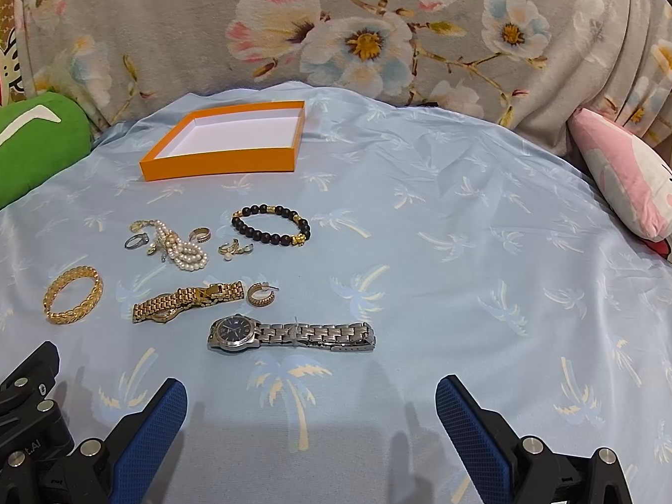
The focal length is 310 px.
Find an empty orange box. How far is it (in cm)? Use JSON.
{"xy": [218, 168], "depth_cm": 34.4}
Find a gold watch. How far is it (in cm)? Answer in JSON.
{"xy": [188, 301], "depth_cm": 18.5}
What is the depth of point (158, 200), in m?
0.307
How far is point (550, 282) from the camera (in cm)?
21.4
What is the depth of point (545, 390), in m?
0.143
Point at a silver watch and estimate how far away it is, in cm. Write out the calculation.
Pixel: (290, 336)
Edges: (209, 334), (374, 334)
Span in pixels = 374 - 209 = 165 px
Actual span ≈ 9.2 cm
Distance from the camera = focal length · actual span / span in pixels = 310 · 9.2 / 165 = 17.3 cm
